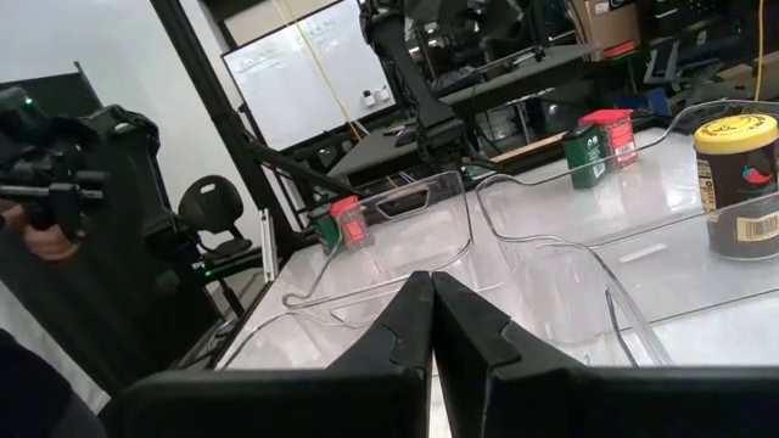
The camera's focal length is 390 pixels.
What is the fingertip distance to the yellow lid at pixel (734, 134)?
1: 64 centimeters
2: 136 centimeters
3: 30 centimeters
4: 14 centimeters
3
